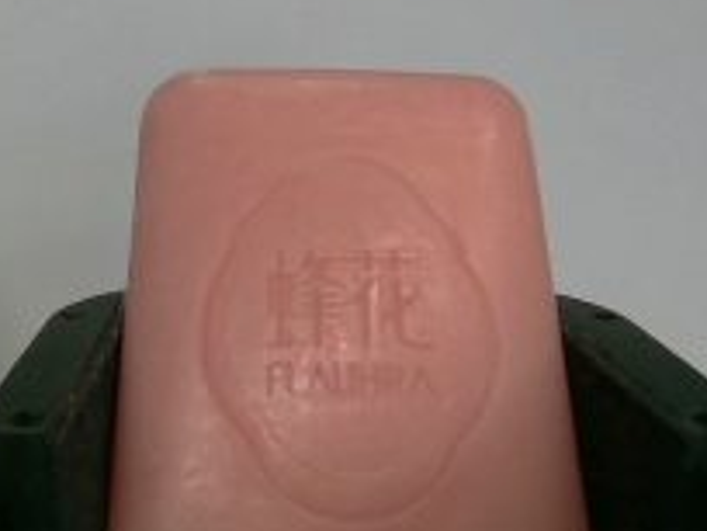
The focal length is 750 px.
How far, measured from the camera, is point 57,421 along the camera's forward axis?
0.062 meters

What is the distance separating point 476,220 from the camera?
0.083 m

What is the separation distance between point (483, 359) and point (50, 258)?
6.20 inches

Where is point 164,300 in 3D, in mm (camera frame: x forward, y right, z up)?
(75, -19, -4)

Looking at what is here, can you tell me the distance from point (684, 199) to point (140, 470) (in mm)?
228

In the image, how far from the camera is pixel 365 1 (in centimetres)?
27.7

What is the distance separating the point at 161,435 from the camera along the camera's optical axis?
0.070 m

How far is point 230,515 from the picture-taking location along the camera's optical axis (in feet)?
0.222

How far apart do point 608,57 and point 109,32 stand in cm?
17.5

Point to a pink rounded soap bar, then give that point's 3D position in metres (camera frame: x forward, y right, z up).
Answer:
(348, 393), at (0.073, -0.001, -0.012)

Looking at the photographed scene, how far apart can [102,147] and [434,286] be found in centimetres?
17.1

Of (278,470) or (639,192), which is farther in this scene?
(639,192)

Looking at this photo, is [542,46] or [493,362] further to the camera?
[542,46]

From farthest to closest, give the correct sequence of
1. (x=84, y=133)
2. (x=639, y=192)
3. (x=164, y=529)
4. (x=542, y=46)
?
1. (x=542, y=46)
2. (x=639, y=192)
3. (x=84, y=133)
4. (x=164, y=529)

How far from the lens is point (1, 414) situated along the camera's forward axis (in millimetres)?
62

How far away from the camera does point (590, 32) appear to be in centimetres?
29.1

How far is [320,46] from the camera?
0.262 m

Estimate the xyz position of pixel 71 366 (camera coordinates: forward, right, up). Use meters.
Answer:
(0.071, -0.028, -0.010)
